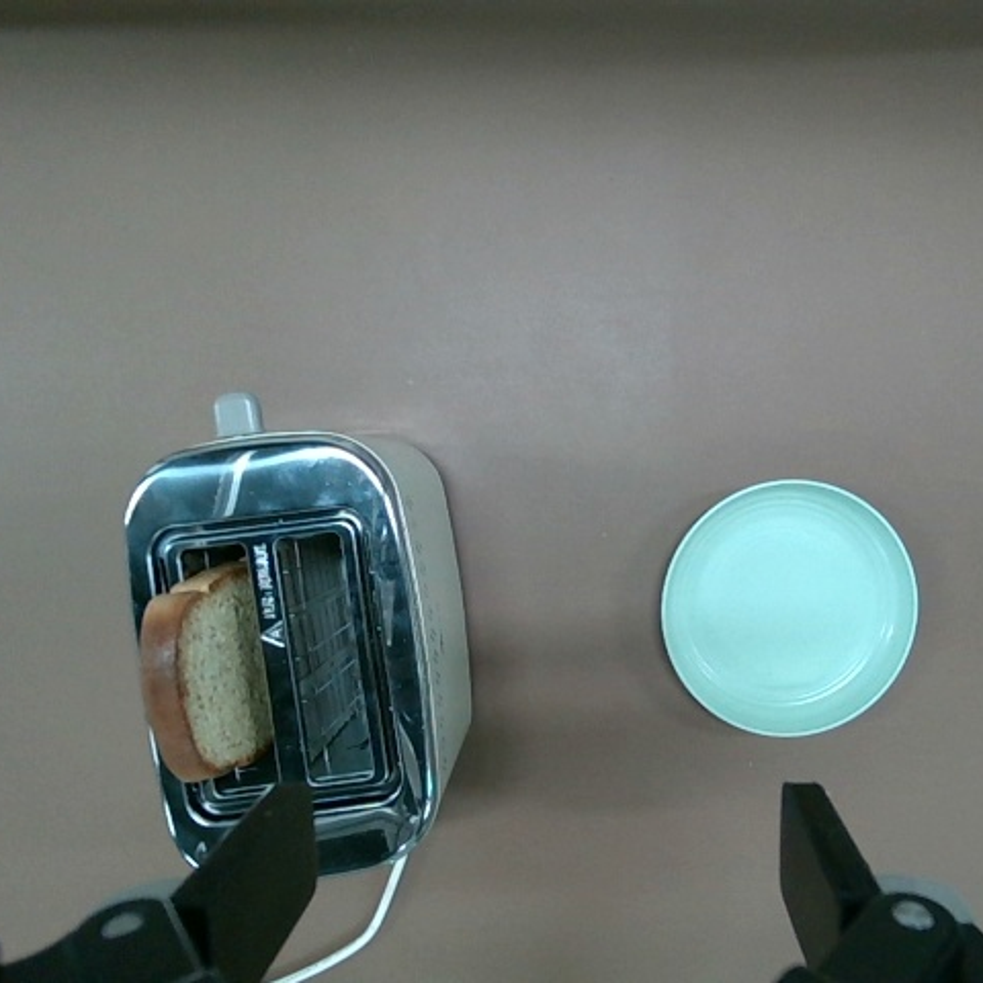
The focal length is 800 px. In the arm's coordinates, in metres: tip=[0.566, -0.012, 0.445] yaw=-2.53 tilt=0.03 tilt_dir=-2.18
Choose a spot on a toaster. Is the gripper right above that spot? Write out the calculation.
Toaster: pixel (400, 615)
Going straight down, the gripper lands at: (571, 535)
Offset right in the picture ≈ -0.092 m
Offset up in the picture ≈ -0.018 m
Picture right, in the arm's axes = (cos(yaw), sin(yaw)) = (cos(-2.53), sin(-2.53)) = (-0.819, -0.574)
Picture up, in the arm's axes = (-sin(yaw), cos(yaw)) = (0.574, -0.819)
Move = offset right · picture right + offset up · picture up = -0.092 · (-0.819, -0.574) + (-0.018) · (0.574, -0.819) = (0.065, 0.068) m
Target = tip + move = (0.566, -0.012) + (0.065, 0.068) = (0.631, 0.056) m
Distance to move = √(0.065² + 0.068²) = 0.094 m
Lined up (within 0.02 m)? 0.094 ≥ 0.02, so no
